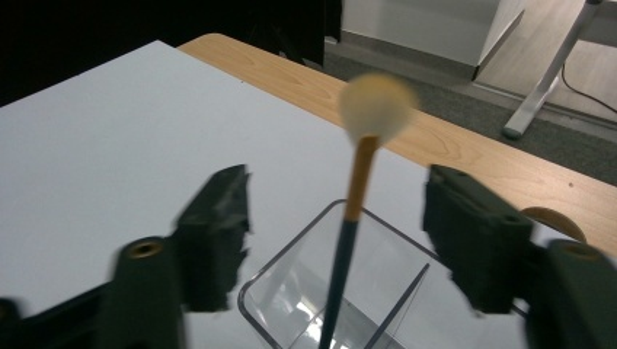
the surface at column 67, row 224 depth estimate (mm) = 259
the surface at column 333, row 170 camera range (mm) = 285
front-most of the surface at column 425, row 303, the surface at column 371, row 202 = surface at column 425, row 303
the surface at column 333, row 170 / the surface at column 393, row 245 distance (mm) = 160
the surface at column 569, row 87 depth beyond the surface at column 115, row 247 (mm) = 1209
